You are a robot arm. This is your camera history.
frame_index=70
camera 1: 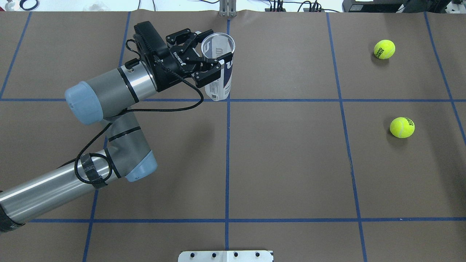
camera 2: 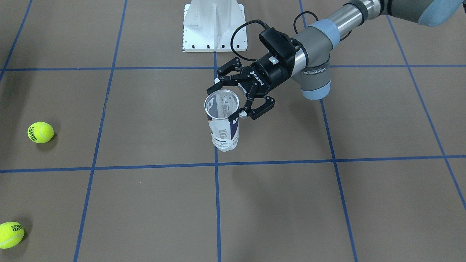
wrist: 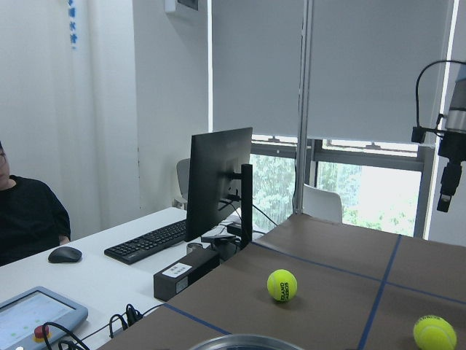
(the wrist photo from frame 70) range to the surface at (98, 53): 2.3 m
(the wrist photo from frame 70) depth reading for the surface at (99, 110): 2.4 m
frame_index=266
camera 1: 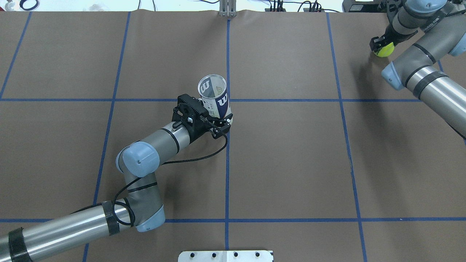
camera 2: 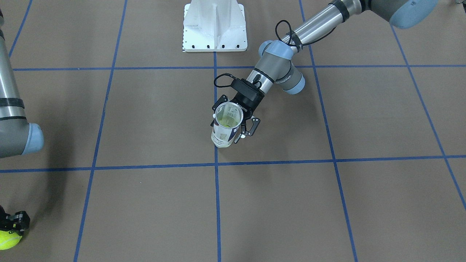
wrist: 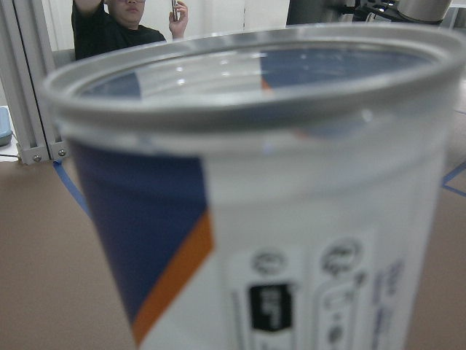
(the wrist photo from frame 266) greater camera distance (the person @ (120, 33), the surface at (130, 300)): the person @ (120, 33)
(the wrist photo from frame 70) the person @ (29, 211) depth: 1.4 m
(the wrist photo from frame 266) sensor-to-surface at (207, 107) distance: 0.1 m
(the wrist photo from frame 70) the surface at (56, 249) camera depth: 1.2 m
